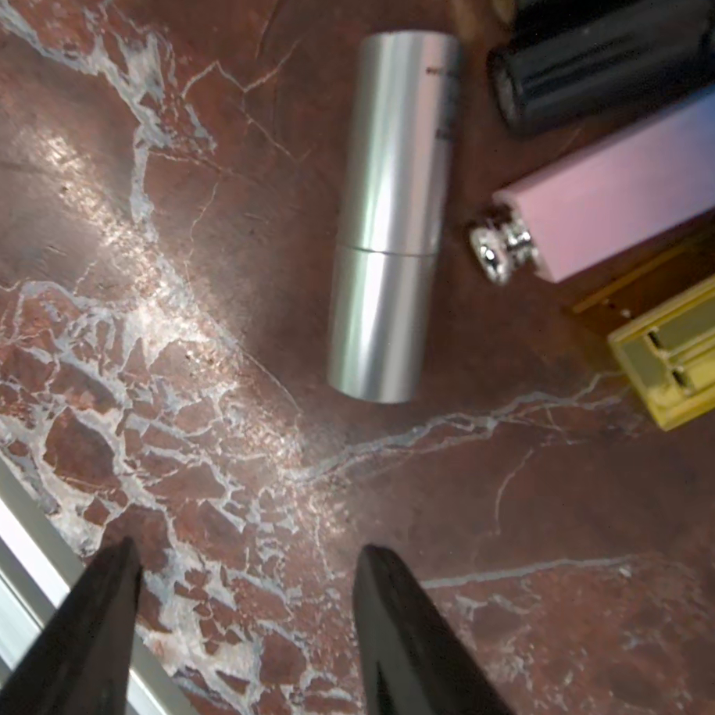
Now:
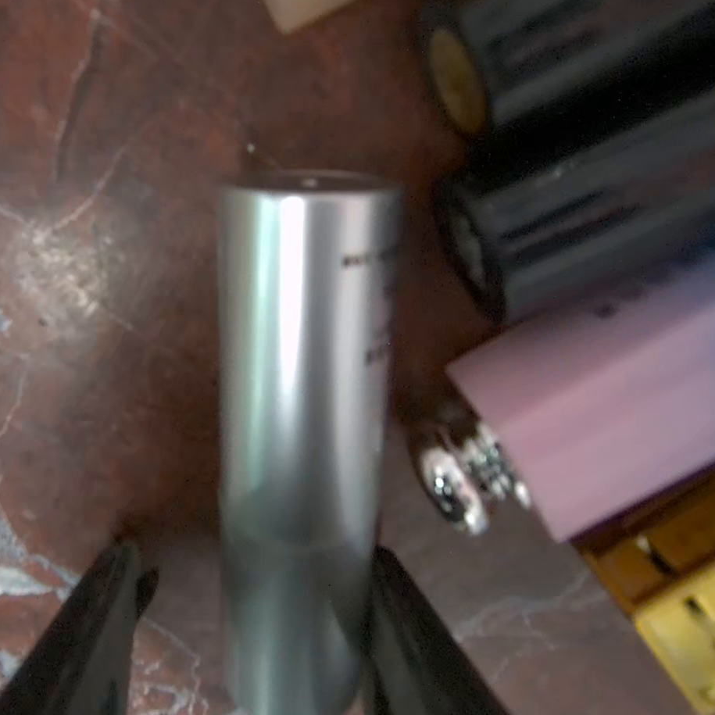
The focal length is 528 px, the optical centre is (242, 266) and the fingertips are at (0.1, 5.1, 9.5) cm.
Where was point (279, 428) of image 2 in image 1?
[379, 178]
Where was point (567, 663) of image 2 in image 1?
[582, 459]
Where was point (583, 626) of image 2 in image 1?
[594, 424]
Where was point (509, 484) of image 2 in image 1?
[527, 250]
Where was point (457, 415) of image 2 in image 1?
[497, 209]
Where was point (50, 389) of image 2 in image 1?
[233, 192]
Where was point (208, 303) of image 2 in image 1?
[338, 134]
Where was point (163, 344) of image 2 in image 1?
[307, 167]
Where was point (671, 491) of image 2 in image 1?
[638, 267]
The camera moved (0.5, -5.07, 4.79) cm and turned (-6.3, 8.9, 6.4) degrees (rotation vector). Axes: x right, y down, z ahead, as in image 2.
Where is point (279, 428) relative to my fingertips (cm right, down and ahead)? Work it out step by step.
Match in image 1: (379, 178)
Lens distortion: small
Without the rotation = (379, 178) rotated by (6.3, -8.9, -6.4) degrees = (283, 110)
Parallax in y = 110 - 428 = -318 px
Pixels from centre = 110 - 266 = -156 px
Depth = (focal length × move down - pixels from centre × move ahead) / parallax = (528 × (-5.07) - (-156) × 4.79) / (-318) = (-2676.96 - (-747.24)) / (-318) = -1929.72 / (-318) = 6.1 cm
Right of the camera ≈ 0.4 cm
Down from the camera ≈ 1.7 cm
From the fingertips = (right, down, depth) - fingertips = (0.4, 1.7, 6.1) - (0.1, 5.1, 9.5) = (0.3, -3.4, -3.4) cm
Would closing now pinch that exact spot? no
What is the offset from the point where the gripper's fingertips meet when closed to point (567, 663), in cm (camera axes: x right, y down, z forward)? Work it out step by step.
Match in image 1: (582, 459)
Lens distortion: small
Without the rotation = (582, 459) rotated by (6.3, -8.9, -6.4) degrees = (482, 353)
Parallax in y = 353 - 663 = -310 px
Pixels from centre = 353 - 266 = 87 px
Depth = (focal length × move down - pixels from centre × move ahead) / parallax = (528 × (-5.07) - 87 × 4.79) / (-310) = (-2676.96 - 416.73) / (-310) = -3093.69 / (-310) = 10.0 cm
Right of the camera ≈ 6.2 cm
Down from the camera ≈ 7.0 cm
From the fingertips = (right, down, depth) - fingertips = (6.2, 7.0, 10.0) - (0.1, 5.1, 9.5) = (6.1, 1.9, 0.5) cm
Would closing now pinch that exact spot? no
